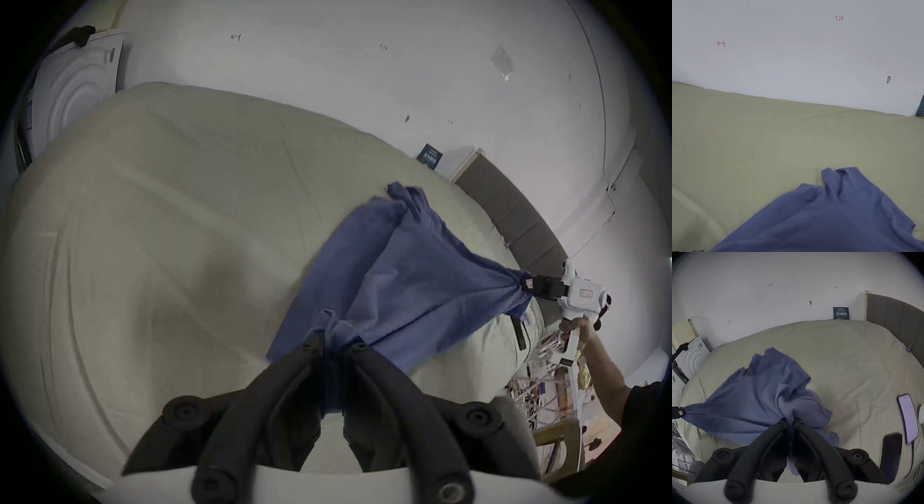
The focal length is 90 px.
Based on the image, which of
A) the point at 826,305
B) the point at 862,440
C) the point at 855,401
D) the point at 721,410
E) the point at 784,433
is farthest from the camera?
the point at 826,305

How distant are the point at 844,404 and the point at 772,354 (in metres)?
0.334

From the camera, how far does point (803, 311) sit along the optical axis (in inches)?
30.62

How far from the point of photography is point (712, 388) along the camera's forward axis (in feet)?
1.177

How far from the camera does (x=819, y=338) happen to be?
1.551 ft

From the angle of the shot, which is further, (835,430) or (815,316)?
(815,316)

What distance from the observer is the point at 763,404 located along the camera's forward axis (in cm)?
24.0

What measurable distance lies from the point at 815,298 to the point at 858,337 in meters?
0.612

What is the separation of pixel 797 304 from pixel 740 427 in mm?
1015

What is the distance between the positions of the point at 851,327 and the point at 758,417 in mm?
739

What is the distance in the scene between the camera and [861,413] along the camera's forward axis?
195 mm

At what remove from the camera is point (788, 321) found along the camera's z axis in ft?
2.821

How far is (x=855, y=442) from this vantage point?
154 mm

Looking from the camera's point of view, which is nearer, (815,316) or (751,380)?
(751,380)

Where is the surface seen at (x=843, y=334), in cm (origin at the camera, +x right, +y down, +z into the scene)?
(27.2, -25.5, 46.9)

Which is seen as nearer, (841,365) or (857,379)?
(857,379)

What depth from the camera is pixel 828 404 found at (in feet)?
0.764

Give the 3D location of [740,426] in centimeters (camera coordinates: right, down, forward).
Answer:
(-15.8, 13.4, 20.2)

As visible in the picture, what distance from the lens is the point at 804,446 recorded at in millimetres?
64

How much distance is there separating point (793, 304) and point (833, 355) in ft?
2.478

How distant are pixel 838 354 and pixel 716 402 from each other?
53.1 centimetres

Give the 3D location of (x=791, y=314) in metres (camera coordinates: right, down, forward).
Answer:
(-0.056, -0.645, 0.801)

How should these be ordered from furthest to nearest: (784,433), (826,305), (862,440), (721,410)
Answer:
(826,305) → (721,410) → (862,440) → (784,433)
